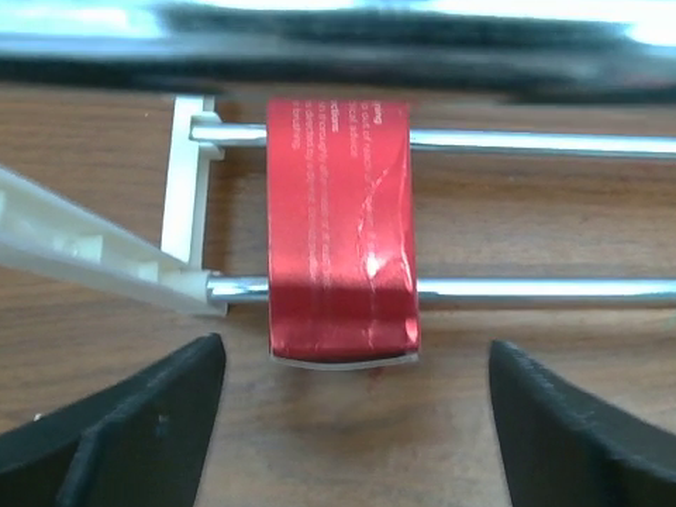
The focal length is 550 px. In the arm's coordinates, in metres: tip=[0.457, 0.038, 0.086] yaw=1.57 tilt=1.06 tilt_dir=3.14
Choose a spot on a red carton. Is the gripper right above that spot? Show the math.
Red carton: pixel (341, 244)
Going straight down, the gripper lands at: (354, 352)
Error right in the picture ≈ -0.003 m
Error up in the picture ≈ 0.028 m
Picture right, in the arm's axes = (cos(yaw), sin(yaw)) = (cos(1.57), sin(1.57)) = (0.001, 1.000)
Picture up, in the arm's axes = (-sin(yaw), cos(yaw)) = (-1.000, 0.001)
Move = error right × picture right + error up × picture up = -0.003 × (0.001, 1.000) + 0.028 × (-1.000, 0.001) = (-0.028, -0.003) m
New position = tip + move = (0.457, 0.038) + (-0.028, -0.003) = (0.429, 0.035) m
Distance to move = √((-0.028)² + (-0.003)²) = 0.028 m
Lined up (within 0.02 m)? 0.028 ≥ 0.02, so no
